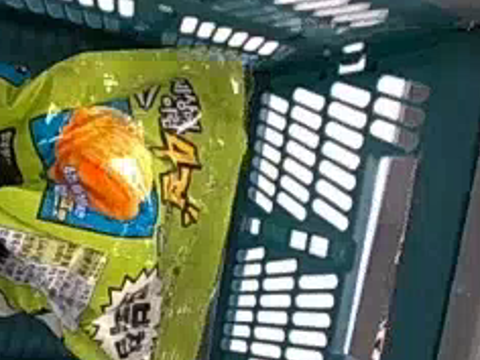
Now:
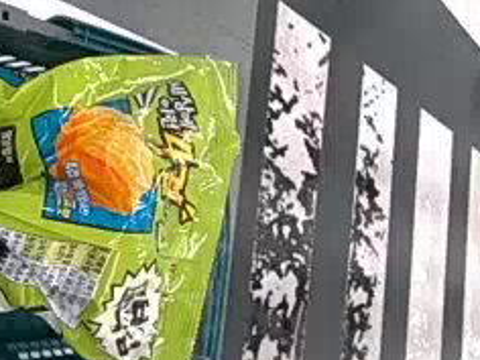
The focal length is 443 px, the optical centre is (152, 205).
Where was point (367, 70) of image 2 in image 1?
out of view
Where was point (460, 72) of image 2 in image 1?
out of view
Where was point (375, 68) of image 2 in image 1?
out of view
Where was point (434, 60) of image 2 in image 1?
out of view
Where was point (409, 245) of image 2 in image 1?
out of view
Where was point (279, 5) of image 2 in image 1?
out of view
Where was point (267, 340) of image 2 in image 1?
hidden
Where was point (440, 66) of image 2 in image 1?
out of view
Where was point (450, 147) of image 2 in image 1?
out of view
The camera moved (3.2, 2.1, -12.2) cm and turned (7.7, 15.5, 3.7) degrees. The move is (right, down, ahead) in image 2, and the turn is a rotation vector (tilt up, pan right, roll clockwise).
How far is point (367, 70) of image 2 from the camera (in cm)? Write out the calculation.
Match in image 1: out of view, so can't triangulate
Depth by eye ≈ 227.7 cm
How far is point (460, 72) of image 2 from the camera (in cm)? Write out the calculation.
Match in image 1: out of view, so can't triangulate
Depth by eye ≈ 312.9 cm
